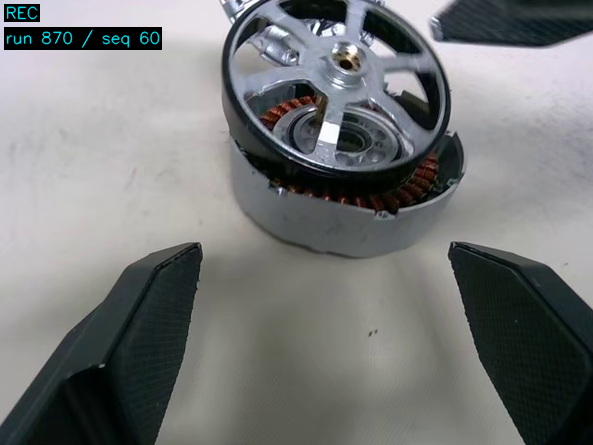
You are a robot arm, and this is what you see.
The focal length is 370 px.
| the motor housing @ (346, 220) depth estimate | 0.115m |
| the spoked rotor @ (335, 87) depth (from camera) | 0.127m |
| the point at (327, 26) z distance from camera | 0.144m |
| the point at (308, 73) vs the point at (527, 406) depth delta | 0.058m |
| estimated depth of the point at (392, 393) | 0.103m |
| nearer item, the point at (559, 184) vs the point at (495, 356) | the point at (495, 356) |
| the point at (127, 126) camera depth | 0.171m |
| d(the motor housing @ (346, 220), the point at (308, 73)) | 0.055m |
